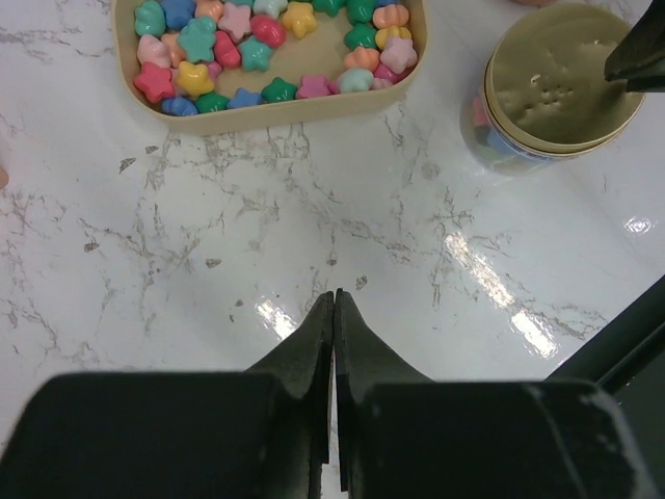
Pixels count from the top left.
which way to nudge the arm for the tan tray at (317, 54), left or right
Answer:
left
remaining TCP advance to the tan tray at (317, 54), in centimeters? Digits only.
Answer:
20.4
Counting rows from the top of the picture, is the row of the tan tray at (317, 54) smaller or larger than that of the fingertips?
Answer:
smaller
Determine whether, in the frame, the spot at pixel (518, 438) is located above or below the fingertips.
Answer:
below
